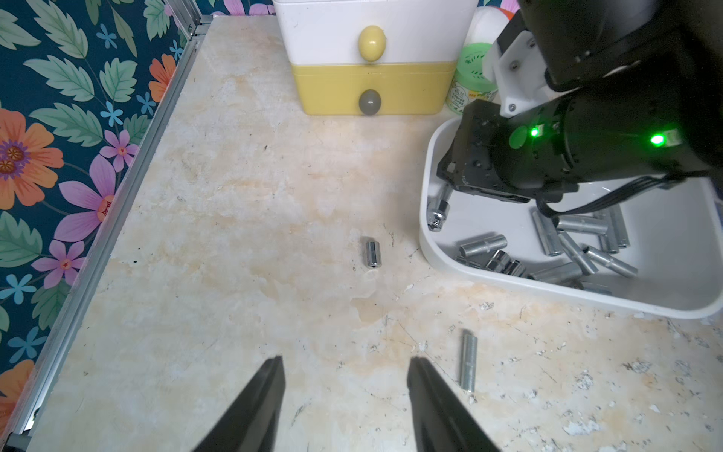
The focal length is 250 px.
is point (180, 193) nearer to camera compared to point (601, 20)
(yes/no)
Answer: no
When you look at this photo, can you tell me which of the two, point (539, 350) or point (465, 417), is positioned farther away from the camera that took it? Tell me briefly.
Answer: Of the two, point (539, 350) and point (465, 417), the farther is point (539, 350).
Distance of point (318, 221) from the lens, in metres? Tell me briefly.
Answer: In this image, the depth of point (318, 221) is roughly 0.310 m.
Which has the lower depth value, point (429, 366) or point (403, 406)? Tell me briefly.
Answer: From the camera's viewpoint, the closer of point (429, 366) and point (403, 406) is point (429, 366).
